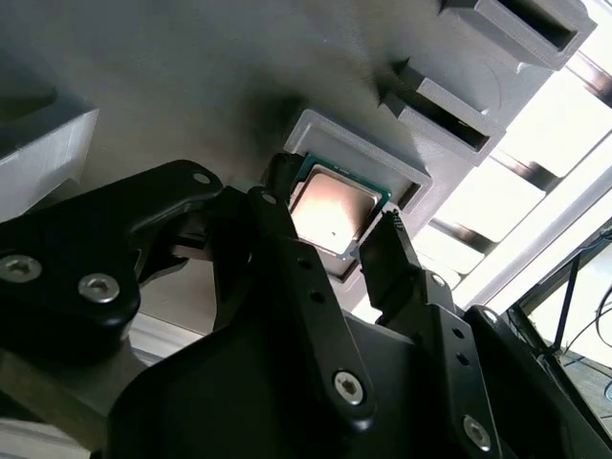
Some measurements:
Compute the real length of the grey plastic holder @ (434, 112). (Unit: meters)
0.034 meters
